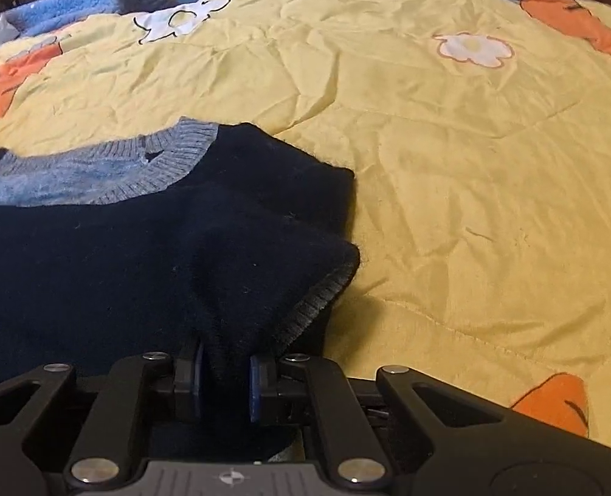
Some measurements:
Operator: Is point column 247, row 285 at a shallower depth than point column 551, row 303?
Robot: Yes.
Operator: is point column 236, row 61 further away than 10 cm from cam
Robot: Yes.
Operator: Distance from camera to point column 562, row 268: does it exceed 40 cm?
Robot: No.
Operator: Report the depth value at point column 342, row 307. Answer in a sentence.
Robot: The depth of point column 342, row 307 is 17.2 cm.
Operator: How much distance separates the camera from point column 306, row 100? Answer in a sentence.
Robot: From the lens, point column 306, row 100 is about 27.6 cm away.
Operator: i need the depth for point column 492, row 425
Answer in a sentence.
Robot: The scene depth at point column 492, row 425 is 6.9 cm.
Operator: So how far is point column 562, row 268 from point column 342, row 307? Answer in a sentence.
Robot: Between point column 562, row 268 and point column 342, row 307, the distance is 9.8 cm.
